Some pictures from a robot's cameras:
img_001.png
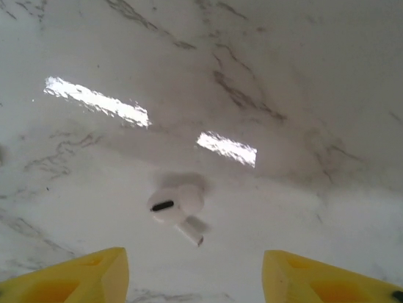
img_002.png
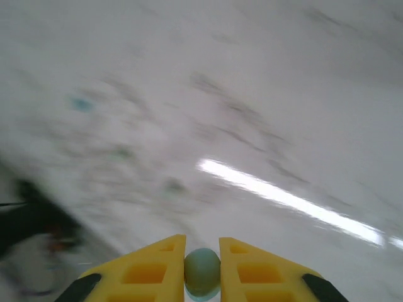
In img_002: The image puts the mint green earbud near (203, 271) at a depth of 82 millimeters.
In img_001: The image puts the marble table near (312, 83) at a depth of 94 millimeters.
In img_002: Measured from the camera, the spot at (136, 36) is 240 millimeters away.
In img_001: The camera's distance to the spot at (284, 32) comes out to 88 millimeters.
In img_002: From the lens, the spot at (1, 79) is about 436 millimeters away.
